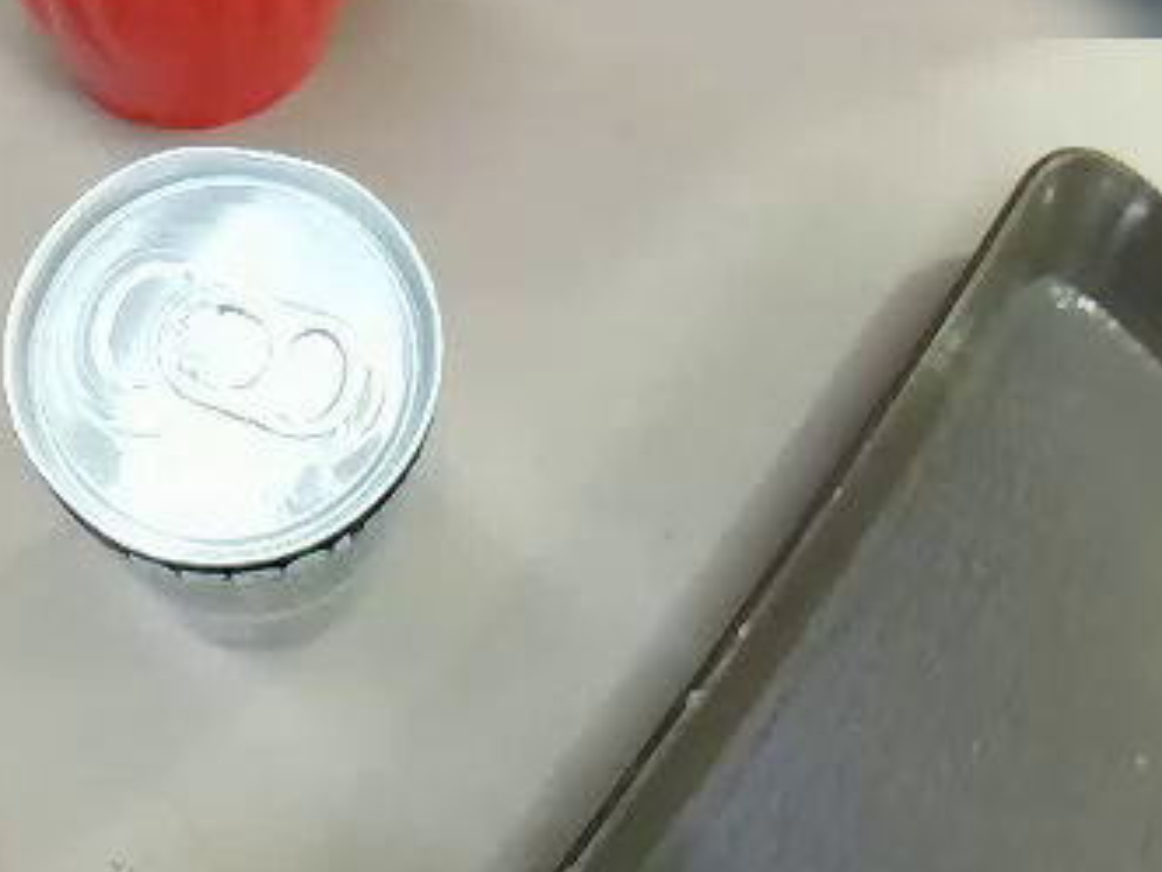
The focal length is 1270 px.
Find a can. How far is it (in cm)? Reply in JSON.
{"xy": [225, 344], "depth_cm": 13.6}
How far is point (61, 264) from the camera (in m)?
0.136
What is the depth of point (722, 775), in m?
0.253
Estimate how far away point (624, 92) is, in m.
0.276
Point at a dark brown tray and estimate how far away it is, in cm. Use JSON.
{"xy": [1086, 670], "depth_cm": 26.3}
